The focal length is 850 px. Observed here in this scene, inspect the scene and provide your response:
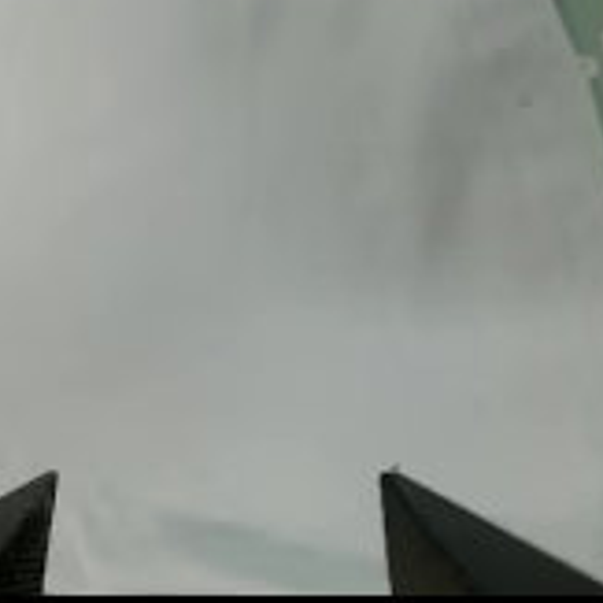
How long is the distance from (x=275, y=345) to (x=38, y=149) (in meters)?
0.144

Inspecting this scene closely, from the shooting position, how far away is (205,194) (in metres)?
0.301

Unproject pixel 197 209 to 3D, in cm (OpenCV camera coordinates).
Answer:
(-3.7, -3.3, 30.5)

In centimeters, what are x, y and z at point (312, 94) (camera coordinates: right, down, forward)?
(0.3, -6.3, 26.4)

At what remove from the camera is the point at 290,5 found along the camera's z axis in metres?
0.261

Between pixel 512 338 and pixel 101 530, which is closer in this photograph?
pixel 512 338

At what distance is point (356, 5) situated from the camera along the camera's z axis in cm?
24.7

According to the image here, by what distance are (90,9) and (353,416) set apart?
0.178m

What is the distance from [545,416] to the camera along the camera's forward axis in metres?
0.239

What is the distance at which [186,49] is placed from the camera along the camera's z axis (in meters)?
0.291

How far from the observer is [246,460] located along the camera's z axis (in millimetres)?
318

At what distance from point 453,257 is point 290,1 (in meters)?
0.092

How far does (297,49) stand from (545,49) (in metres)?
0.077

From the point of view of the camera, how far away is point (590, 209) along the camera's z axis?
0.221m

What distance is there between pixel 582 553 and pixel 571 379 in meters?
0.049

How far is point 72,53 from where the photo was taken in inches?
12.88

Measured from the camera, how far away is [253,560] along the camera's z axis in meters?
0.328

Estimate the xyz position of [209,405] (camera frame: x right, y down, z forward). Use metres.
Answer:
(-0.036, 0.040, 0.324)

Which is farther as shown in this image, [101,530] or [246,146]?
[101,530]

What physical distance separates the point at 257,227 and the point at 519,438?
4.28 inches

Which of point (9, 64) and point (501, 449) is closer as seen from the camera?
point (501, 449)
